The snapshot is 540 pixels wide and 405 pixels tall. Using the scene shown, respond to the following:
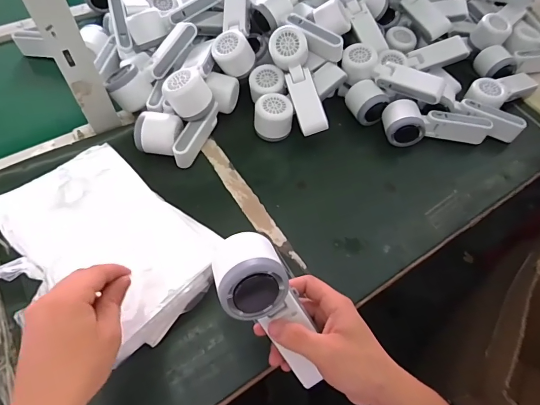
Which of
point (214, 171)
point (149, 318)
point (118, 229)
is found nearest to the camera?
point (149, 318)

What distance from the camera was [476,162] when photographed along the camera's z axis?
57.6 centimetres

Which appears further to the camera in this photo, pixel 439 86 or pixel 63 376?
pixel 439 86

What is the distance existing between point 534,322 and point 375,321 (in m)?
0.436

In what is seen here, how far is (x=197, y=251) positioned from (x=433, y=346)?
69.6 cm

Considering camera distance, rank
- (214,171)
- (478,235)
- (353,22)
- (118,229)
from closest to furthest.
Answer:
(118,229), (214,171), (353,22), (478,235)

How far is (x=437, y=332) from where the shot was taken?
901 millimetres

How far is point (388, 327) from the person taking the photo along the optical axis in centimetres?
96.6

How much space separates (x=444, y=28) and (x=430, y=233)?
377 millimetres

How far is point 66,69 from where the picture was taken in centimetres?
47.0

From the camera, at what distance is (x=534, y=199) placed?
96.8 cm

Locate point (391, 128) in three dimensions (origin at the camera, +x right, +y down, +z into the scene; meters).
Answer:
(0.189, -0.116, 0.566)

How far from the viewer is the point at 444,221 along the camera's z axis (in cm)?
51.7

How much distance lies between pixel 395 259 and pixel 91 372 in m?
0.359

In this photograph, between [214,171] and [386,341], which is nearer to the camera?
[214,171]

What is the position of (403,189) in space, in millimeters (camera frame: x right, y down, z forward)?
(198, -20, 547)

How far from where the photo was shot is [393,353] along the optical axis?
94.5 cm

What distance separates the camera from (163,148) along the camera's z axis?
525 millimetres

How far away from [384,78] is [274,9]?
20.9 centimetres

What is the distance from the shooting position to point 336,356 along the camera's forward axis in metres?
0.325

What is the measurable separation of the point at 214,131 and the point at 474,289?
27.88 inches

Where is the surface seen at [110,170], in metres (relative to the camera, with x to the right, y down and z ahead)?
(-0.201, -0.042, 0.486)

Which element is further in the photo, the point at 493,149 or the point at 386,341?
the point at 386,341
